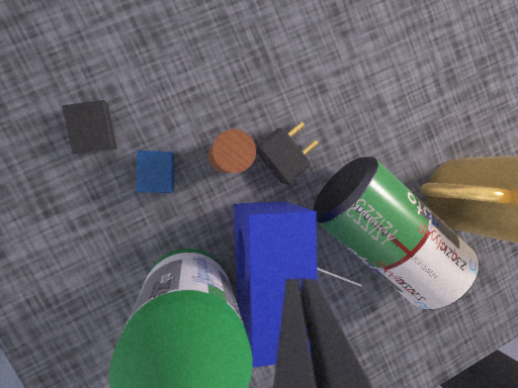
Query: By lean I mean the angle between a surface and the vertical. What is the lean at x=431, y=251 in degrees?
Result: 89
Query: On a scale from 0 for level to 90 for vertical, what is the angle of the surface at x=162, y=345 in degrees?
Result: 58
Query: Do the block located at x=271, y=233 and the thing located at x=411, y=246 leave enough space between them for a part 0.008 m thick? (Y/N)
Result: Y
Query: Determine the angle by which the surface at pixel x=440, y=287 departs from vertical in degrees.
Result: 64
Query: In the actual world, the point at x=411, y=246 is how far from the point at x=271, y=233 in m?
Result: 0.106
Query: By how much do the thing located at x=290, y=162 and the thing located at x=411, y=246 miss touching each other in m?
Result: 0.024
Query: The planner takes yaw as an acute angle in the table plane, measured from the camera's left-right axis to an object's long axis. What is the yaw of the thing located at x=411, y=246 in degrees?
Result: 40
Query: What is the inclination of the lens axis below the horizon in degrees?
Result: 79
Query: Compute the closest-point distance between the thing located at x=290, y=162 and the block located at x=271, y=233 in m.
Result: 0.015
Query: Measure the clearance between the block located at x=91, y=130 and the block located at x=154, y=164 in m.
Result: 0.019
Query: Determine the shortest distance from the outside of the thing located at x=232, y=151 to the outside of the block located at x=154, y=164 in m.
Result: 0.026
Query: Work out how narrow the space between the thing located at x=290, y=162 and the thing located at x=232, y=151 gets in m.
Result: 0.011
